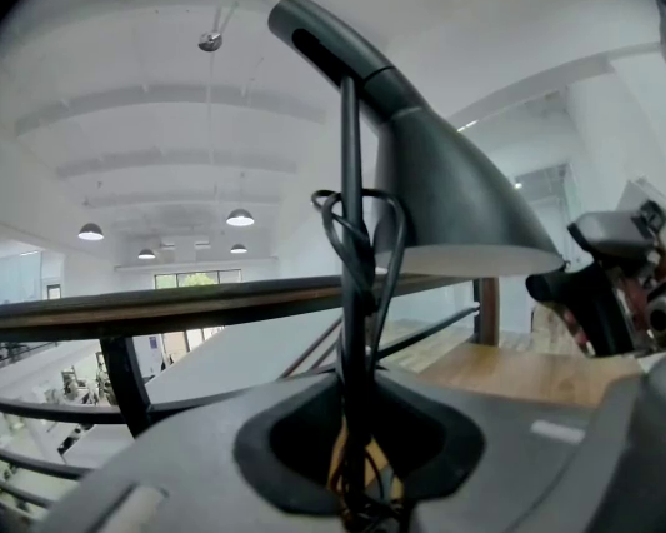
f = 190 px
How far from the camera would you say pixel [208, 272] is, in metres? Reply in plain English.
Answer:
Pixel [208, 272] is at a depth of 6.144 metres.
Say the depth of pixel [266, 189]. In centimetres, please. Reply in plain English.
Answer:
Along the camera's viewing axis, pixel [266, 189] is 489.4 centimetres out.
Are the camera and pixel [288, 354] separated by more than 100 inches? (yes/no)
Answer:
no
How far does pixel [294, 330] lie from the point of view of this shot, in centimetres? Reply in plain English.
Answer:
Relative to the camera, pixel [294, 330] sits at a depth of 207.0 centimetres.
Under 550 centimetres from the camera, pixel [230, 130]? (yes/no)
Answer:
yes
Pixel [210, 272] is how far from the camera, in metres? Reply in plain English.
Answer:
From the viewpoint of this photo, pixel [210, 272] is 6.189 metres away.
